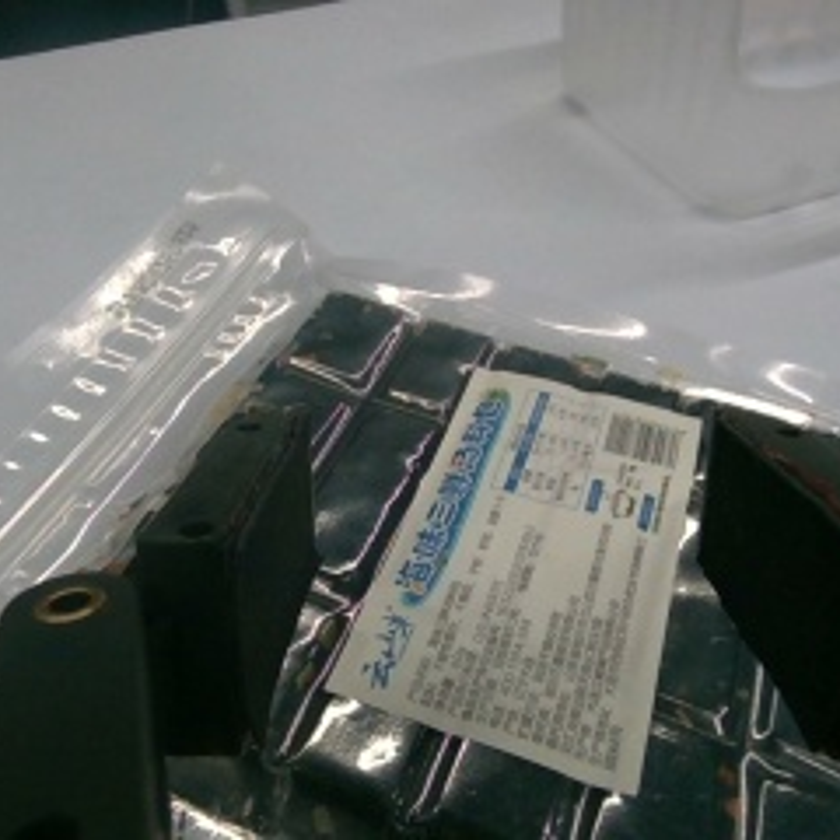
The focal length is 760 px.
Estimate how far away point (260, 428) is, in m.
0.092
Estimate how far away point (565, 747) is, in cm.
14.1
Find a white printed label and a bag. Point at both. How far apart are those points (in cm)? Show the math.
White printed label: pixel (537, 540), depth ≈ 17.1 cm
Bag: pixel (379, 376), depth ≈ 21.0 cm
Difference in the image plane ≈ 5.5 cm
Depth difference = 21.0 − 17.1 = 3.9 cm
Straight-line distance = √(difference in the image plane² + depth difference²) = √(5.5² + 3.9²) = 6.7 cm
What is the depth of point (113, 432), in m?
0.216
